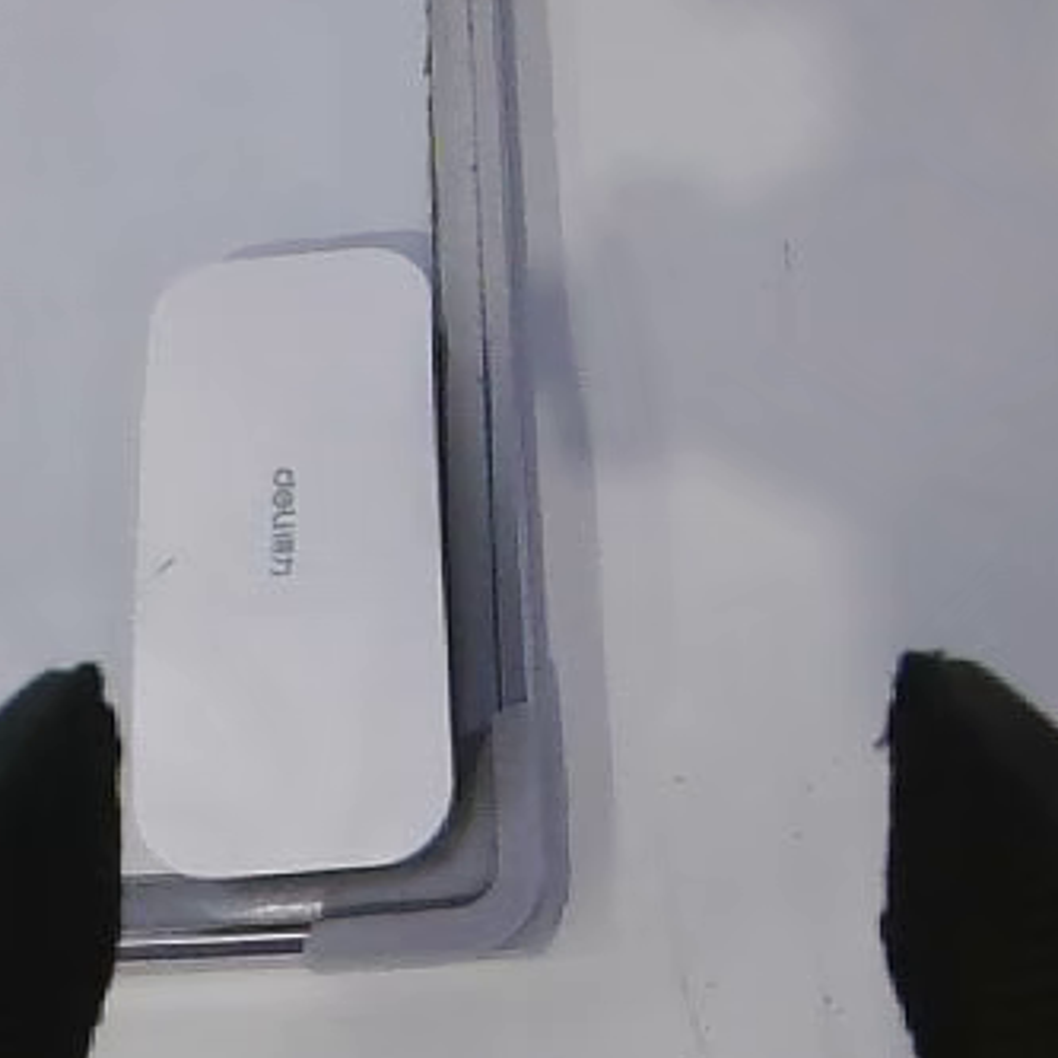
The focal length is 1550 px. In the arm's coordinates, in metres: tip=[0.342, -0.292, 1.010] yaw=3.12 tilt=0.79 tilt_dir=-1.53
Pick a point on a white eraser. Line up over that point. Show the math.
White eraser: pixel (293, 700)
Spot straight below the gripper: (545, 921)
Error right in the image ≈ -0.046 m
Error up in the image ≈ 0.039 m
Image right, in the arm's axes = (cos(yaw), sin(yaw)) = (cos(3.12), sin(3.12)) = (-1.000, 0.022)
Image up, in the arm's axes = (-sin(yaw), cos(yaw)) = (-0.022, -1.000)
Move = error right * image right + error up * image up = -0.046 * (-1.000, 0.022) + 0.039 * (-0.022, -1.000) = (0.045, -0.040) m
Target = tip + move = (0.342, -0.292) + (0.045, -0.040) = (0.387, -0.332) m
Length of the move = sqrt(0.045^2 + (-0.040)^2) = 0.060 m
Already lined up (within 0.02 m)? 0.060 >= 0.02, so no
